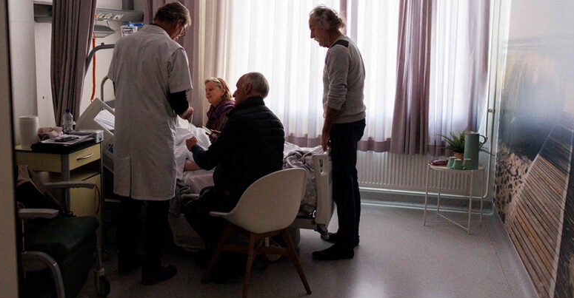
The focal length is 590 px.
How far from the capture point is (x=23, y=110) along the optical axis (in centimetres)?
348

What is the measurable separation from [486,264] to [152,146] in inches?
82.6

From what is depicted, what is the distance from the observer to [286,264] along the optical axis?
348 cm

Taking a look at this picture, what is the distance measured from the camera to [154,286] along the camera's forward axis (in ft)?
10.2

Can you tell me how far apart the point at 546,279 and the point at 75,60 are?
2.82m

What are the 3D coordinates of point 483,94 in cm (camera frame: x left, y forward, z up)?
(-150, 458, 42)

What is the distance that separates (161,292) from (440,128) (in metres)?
2.64

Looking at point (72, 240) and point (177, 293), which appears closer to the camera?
point (72, 240)

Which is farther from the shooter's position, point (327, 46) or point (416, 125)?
point (416, 125)

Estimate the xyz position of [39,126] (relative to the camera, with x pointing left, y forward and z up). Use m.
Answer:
(1.62, 3.76, 0.15)

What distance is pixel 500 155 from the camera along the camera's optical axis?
4.21 m

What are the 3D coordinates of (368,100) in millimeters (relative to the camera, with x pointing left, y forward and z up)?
(-652, 4761, 387)

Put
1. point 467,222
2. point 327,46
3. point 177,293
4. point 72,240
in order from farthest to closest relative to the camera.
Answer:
point 467,222 → point 327,46 → point 177,293 → point 72,240

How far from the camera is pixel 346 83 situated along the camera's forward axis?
344cm

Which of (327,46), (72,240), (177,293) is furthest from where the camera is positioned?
(327,46)

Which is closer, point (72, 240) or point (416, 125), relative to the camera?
point (72, 240)

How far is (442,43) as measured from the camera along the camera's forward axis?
4577 millimetres

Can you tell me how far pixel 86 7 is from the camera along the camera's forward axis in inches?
139

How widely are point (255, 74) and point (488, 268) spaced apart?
179 centimetres

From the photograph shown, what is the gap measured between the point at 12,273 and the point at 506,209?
11.1 feet

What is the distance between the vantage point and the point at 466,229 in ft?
14.1

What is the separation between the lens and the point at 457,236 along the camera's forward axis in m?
4.12

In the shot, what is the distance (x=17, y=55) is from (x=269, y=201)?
1.81 meters
